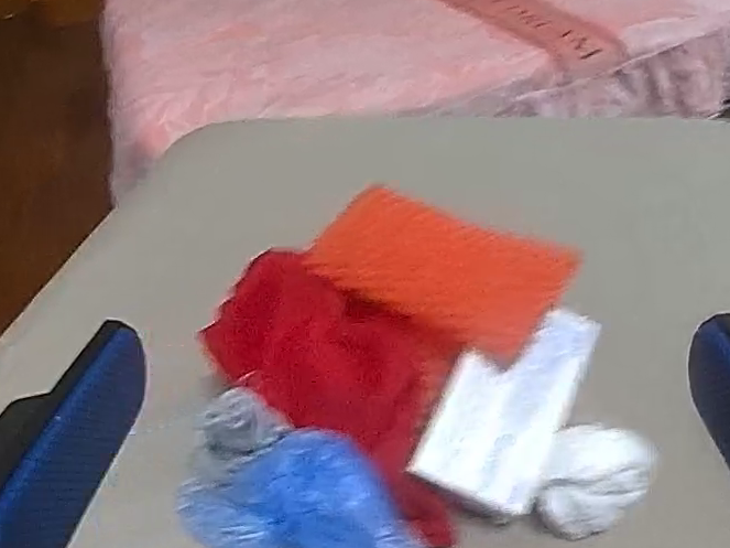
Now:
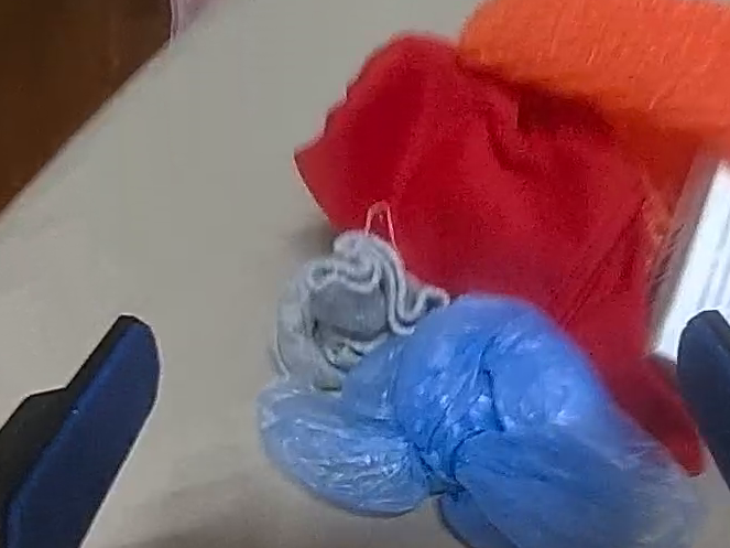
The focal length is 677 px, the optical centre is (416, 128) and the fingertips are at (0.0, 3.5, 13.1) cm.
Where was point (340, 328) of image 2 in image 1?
[227, 448]
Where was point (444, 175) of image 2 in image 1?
[295, 349]
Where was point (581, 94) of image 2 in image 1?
[382, 299]
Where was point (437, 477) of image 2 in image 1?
[286, 541]
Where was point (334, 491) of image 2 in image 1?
out of view
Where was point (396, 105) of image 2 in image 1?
[266, 300]
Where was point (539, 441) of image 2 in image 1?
[339, 519]
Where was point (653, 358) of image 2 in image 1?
[412, 472]
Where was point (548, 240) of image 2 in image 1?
[358, 394]
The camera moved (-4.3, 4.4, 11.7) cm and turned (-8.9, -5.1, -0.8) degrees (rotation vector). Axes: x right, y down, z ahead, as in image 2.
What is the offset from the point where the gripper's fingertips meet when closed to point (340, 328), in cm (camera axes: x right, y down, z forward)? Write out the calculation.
Same point in image 1: (227, 448)
Lens distortion: too large to triangulate
Estimated depth ≈ 20.4 cm
Right of the camera ≈ -2.4 cm
Down from the camera ≈ 6.2 cm
From the fingertips = (right, down, depth) − fingertips = (-2.4, 6.2, 20.4) − (0.0, 3.5, 13.1) = (-2.4, 2.7, 7.3) cm
Between the fingers? no
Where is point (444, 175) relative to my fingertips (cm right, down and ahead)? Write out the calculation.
Same point in image 1: (295, 349)
Lens distortion: too large to triangulate
Estimated depth ≈ 23.7 cm
Right of the camera = (x − centre x) × depth / focal length = (444 − 416) × 23.7 / 677 = 1.0 cm
Down from the camera = (y − centre y) × depth / focal length = (175 − 128) × 23.7 / 677 = 1.6 cm
From the fingertips = (right, down, depth) − fingertips = (1.0, 1.6, 23.7) − (0.0, 3.5, 13.1) = (1.0, -1.9, 10.6) cm
Between the fingers? no
